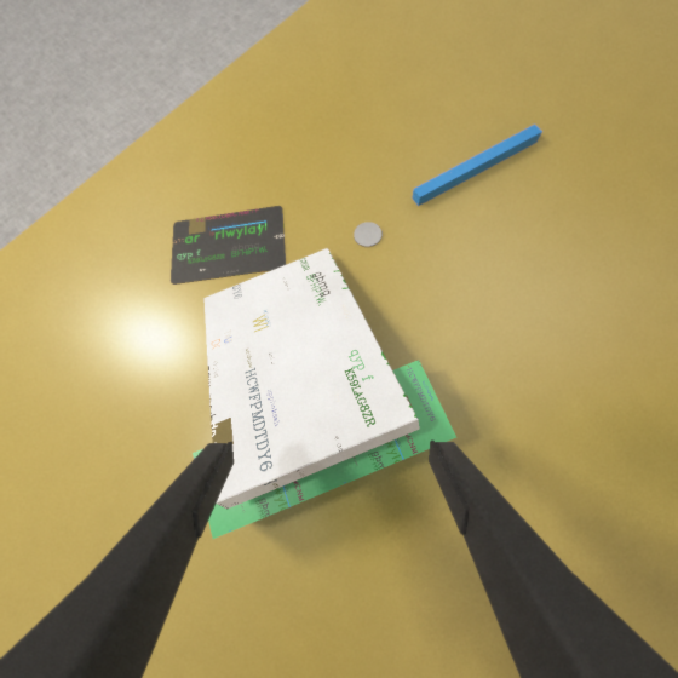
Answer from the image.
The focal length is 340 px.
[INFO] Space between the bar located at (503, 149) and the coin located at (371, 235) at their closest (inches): 1.3 inches
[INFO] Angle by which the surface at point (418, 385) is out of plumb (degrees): 90°
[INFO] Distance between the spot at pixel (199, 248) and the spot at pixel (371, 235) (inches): 5.0 inches
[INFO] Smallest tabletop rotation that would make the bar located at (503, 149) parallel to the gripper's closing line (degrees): 28°
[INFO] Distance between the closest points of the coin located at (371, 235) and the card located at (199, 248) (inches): 2.0 inches
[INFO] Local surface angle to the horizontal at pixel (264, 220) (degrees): 0°
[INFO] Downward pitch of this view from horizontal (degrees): 72°
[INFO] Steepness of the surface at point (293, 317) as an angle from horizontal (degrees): 23°
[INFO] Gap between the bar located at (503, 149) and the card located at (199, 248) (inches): 3.8 inches
